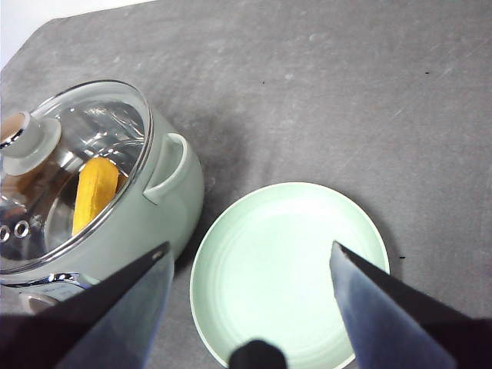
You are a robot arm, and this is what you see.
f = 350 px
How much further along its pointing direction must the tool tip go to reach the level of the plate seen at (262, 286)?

It's 7.1 inches.

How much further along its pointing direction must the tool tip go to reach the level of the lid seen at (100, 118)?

It's 12.6 inches.

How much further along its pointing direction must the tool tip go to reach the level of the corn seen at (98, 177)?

It's 11.1 inches.

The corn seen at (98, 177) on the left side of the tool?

Yes

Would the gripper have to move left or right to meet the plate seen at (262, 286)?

I'd say right.

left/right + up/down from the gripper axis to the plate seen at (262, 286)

Shift 0.4 inches to the right and 6.2 inches down.

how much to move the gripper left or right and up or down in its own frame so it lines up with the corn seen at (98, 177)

To center the corn seen at (98, 177) on the tool axis, the gripper moves 7.3 inches to the left and 2.9 inches down.

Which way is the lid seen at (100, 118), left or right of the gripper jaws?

I'd say left.

